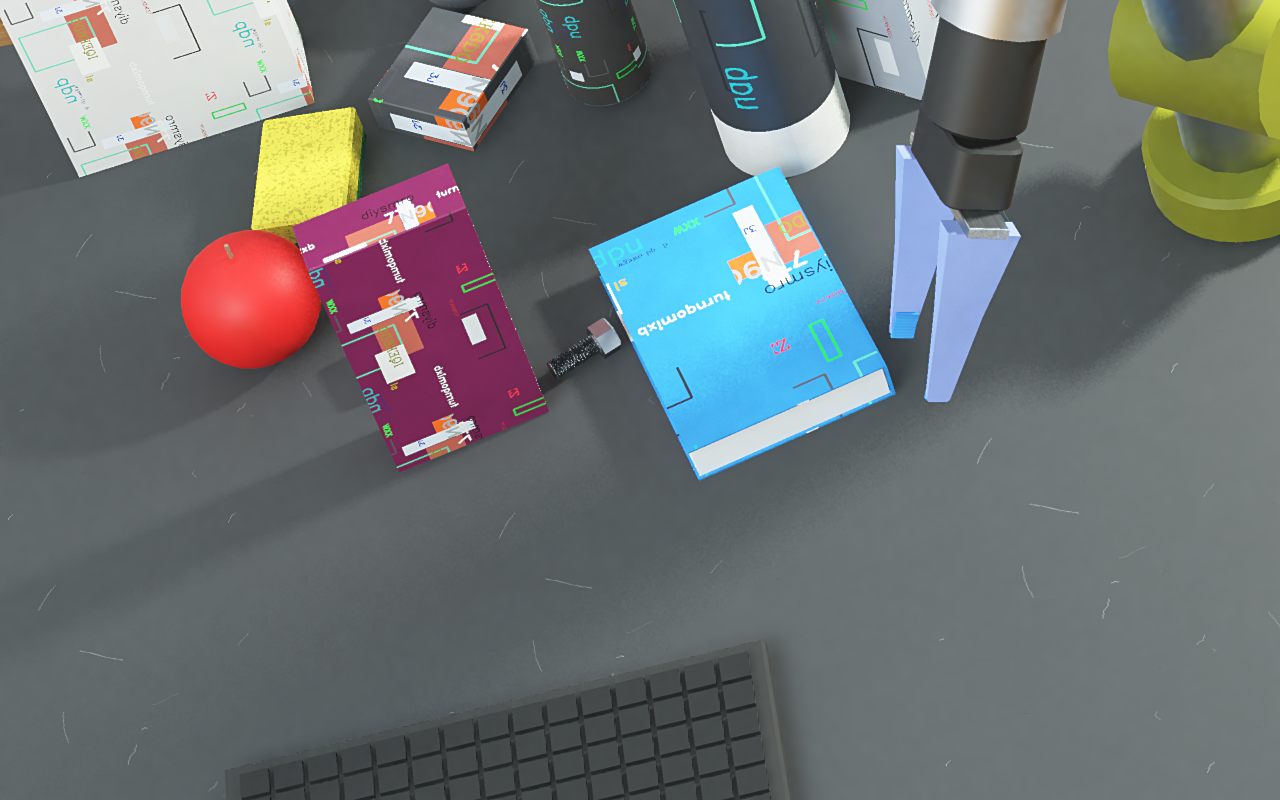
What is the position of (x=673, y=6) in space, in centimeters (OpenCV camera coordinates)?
(2.0, -23.7, 292.5)

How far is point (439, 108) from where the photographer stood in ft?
9.450

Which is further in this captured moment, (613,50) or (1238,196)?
(613,50)

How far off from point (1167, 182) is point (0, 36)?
1.922 m

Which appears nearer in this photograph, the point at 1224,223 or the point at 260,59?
the point at 1224,223

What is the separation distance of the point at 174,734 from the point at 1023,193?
56.9cm

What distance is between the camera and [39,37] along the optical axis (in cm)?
287.0

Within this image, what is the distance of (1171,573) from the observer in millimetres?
2557

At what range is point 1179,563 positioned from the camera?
2.560 metres

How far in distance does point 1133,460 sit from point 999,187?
0.964ft

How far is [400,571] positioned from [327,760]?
14.1cm

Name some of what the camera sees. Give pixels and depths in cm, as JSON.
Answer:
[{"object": "book", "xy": [741, 323], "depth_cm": 271.3}, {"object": "sponge", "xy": [307, 168], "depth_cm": 287.6}]

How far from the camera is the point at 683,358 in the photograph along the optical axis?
270.7 centimetres

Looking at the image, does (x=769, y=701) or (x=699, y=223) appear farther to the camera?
(x=699, y=223)

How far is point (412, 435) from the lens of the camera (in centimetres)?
272.0

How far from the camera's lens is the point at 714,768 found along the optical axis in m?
2.528

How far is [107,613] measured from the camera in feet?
8.941

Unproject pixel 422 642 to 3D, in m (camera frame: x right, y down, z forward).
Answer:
(-0.119, 0.133, 2.654)
